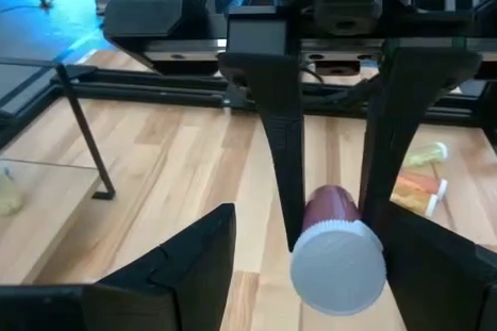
Prompt: Which side of the white cap near column 338, row 275 would you tap to send it away from the middle of the picture, left or right?
Response: Left

Prompt: If this photo were flipped vertically, which side would the white cap near column 338, row 275 be on, right or left?
Response: Right

